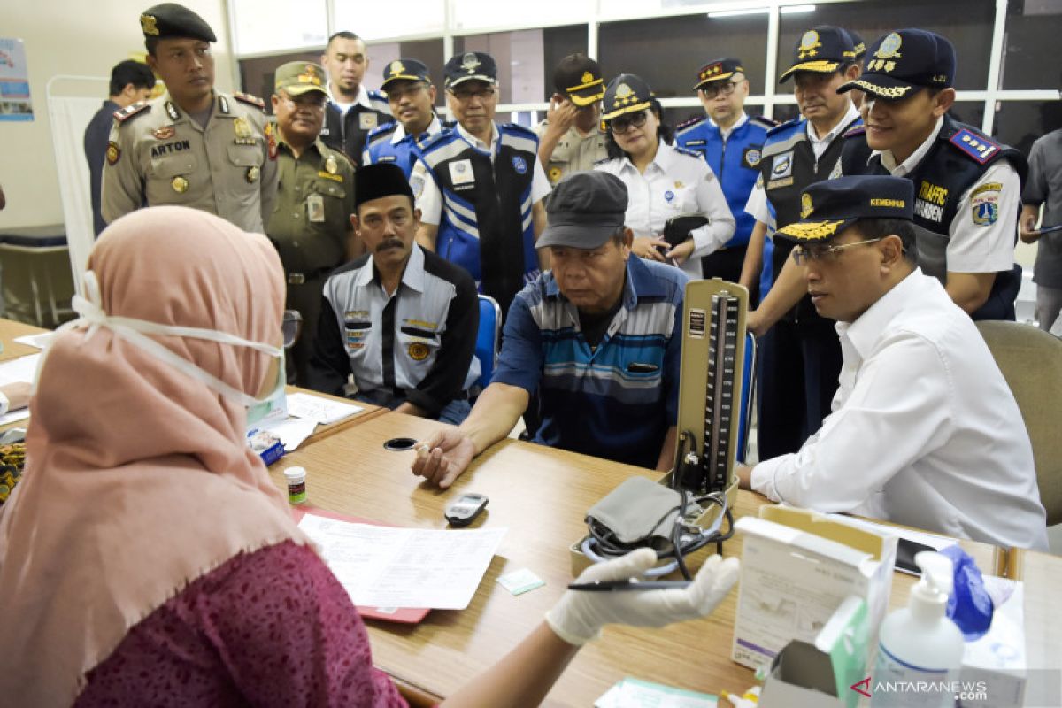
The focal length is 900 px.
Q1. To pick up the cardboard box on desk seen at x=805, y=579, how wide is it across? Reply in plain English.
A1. About 19.0 centimeters.

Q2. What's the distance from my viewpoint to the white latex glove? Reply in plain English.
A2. About 87.4 centimeters.

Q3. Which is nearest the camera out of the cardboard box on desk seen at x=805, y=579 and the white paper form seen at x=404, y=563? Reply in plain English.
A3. The nearer one is the cardboard box on desk.

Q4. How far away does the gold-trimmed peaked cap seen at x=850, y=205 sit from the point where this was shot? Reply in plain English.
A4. Maybe 149.9 centimeters.

